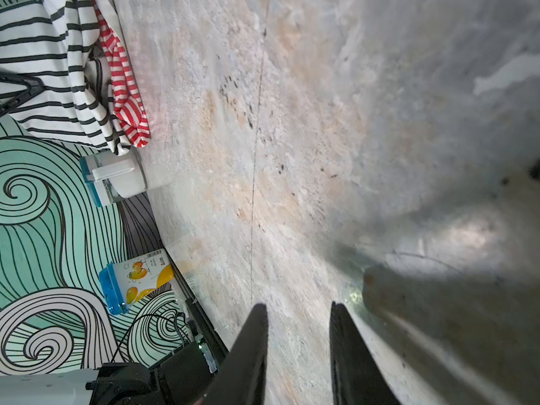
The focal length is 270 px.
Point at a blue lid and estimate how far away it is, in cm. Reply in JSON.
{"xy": [108, 280], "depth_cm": 49.5}
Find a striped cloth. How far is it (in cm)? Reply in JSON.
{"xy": [126, 108], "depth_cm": 30.0}
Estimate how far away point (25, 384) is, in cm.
28.5
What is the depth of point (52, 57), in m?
0.30
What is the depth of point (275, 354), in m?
0.19
